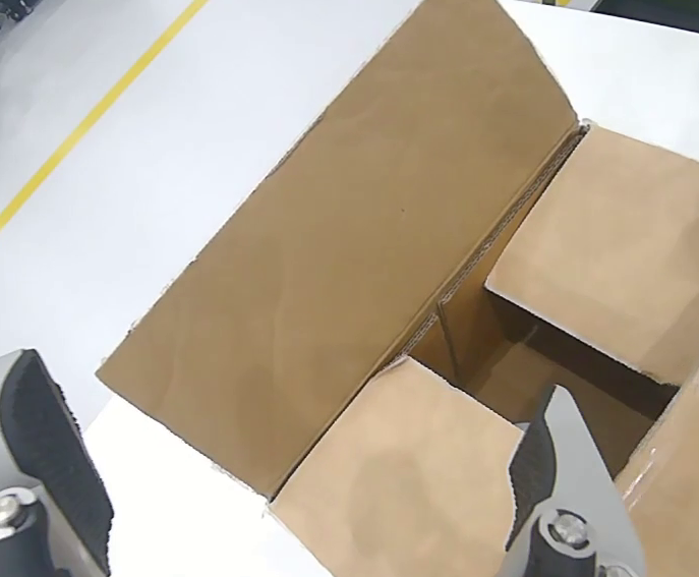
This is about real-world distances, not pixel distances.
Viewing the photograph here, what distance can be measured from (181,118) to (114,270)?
2.158ft

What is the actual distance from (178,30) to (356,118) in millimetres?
2304

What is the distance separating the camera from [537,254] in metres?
0.315

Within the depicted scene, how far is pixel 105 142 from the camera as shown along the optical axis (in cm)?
193.7

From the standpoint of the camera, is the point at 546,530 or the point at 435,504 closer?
the point at 546,530

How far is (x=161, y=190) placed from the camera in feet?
5.550

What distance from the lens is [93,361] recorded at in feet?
4.550

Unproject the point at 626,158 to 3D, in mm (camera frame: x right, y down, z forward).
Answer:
(163, -76, 315)

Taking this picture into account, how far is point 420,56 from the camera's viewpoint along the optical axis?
0.913 feet

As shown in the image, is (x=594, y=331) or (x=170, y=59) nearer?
(x=594, y=331)

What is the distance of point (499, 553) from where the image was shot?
21.4 cm

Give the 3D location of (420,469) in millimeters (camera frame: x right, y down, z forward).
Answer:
(37, 92, 244)

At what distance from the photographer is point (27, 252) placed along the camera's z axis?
68.59 inches

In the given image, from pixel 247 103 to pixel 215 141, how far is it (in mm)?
184

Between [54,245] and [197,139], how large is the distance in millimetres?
652

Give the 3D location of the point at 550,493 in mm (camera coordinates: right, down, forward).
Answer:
(39, 39, 92)

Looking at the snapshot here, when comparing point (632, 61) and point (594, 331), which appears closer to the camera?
point (594, 331)

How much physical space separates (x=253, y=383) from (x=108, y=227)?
1646 millimetres

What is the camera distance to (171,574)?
40.7cm

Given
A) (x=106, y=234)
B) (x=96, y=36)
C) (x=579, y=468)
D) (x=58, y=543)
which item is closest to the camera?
(x=58, y=543)

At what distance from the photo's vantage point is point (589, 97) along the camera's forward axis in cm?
55.6

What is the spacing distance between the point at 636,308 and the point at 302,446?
0.662 feet

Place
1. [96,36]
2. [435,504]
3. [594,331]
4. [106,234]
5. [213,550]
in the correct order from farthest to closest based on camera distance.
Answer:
1. [96,36]
2. [106,234]
3. [213,550]
4. [594,331]
5. [435,504]
